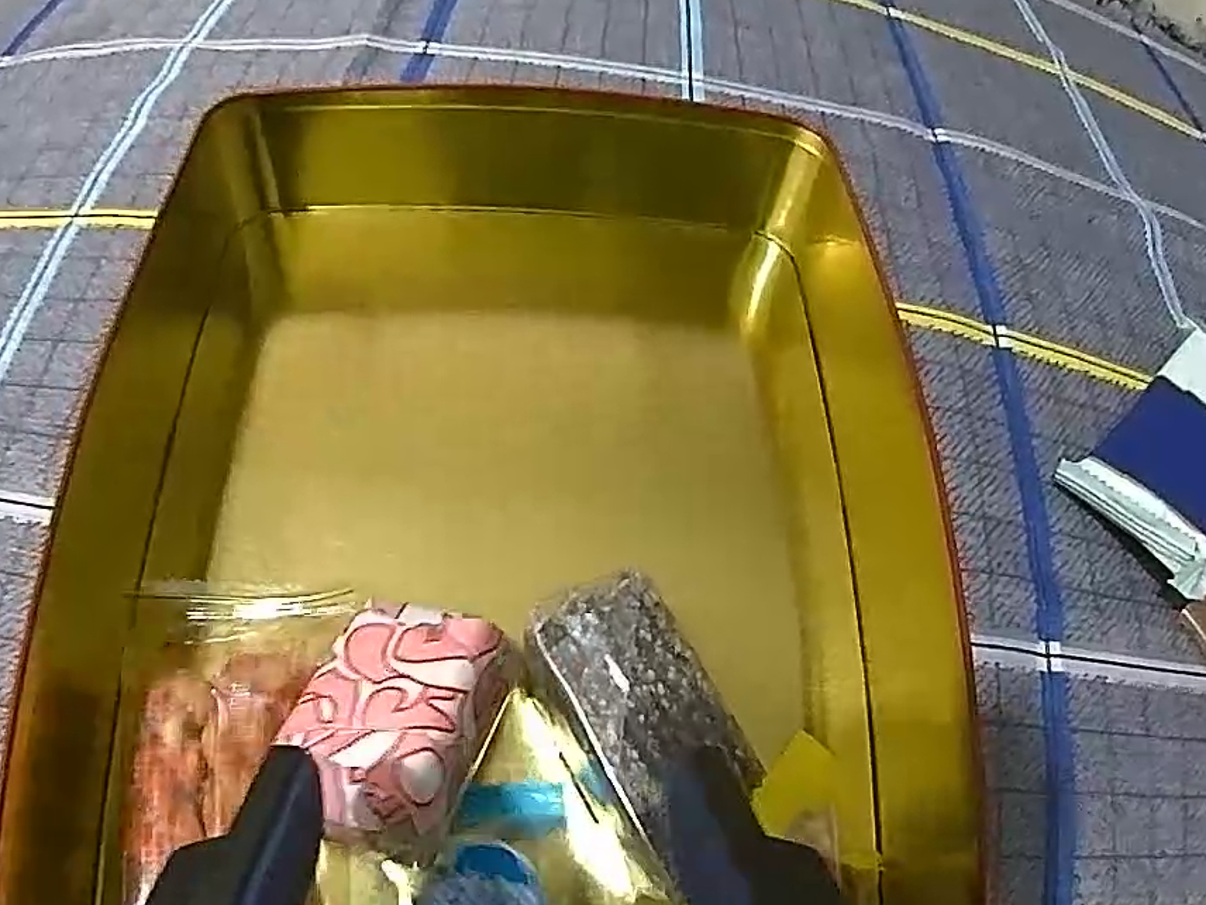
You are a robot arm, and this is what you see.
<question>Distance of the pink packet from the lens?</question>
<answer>15.4 cm</answer>
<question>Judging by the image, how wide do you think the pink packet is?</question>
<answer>3.5 cm</answer>
